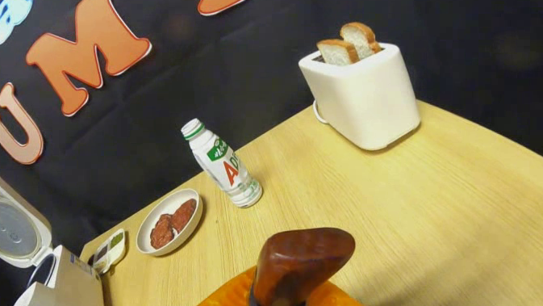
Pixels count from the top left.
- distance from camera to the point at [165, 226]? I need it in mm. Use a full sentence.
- From the lens, the point at [165, 226] is about 527 mm away.
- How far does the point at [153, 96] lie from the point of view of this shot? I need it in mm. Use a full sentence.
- Along the camera's viewing axis, the point at [153, 96] is 634 mm out.
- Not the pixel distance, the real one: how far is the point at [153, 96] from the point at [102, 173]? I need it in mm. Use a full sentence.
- The estimated distance from the point at [102, 173] to the point at [153, 96] is 345 mm.
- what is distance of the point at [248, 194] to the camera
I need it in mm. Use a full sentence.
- The camera's distance to the point at [248, 194] comes out to 438 mm.
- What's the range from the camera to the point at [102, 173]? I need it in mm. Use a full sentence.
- The depth of the point at [102, 173] is 705 mm.
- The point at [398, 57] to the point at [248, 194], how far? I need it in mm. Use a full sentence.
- Taking depth into account, the point at [398, 57] and the point at [248, 194] are 337 mm apart.
